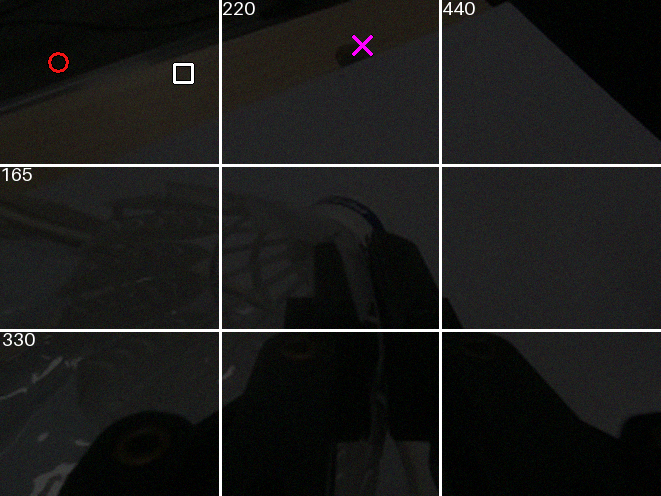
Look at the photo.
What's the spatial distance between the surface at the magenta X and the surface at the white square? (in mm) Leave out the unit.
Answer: 215
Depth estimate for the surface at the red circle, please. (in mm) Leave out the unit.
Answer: 1203
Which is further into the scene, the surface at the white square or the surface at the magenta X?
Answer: surface at the magenta X
